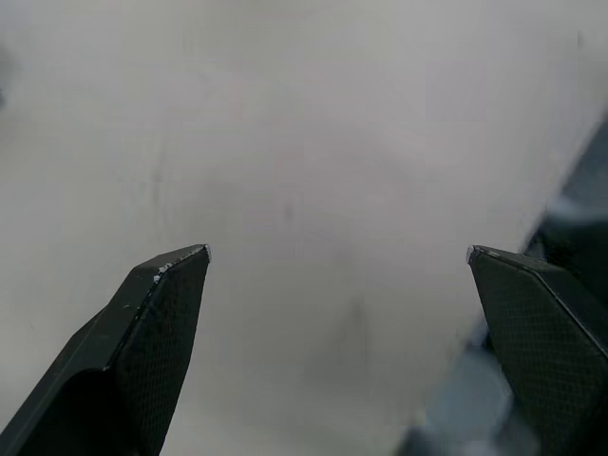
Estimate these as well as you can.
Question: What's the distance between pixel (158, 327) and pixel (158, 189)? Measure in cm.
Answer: 8.6

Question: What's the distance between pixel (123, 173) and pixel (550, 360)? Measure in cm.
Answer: 14.3

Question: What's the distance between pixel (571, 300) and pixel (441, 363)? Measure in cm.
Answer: 9.1

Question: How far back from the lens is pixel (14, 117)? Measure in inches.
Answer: 5.5

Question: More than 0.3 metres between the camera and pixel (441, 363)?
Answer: No

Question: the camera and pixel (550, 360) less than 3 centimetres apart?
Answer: No

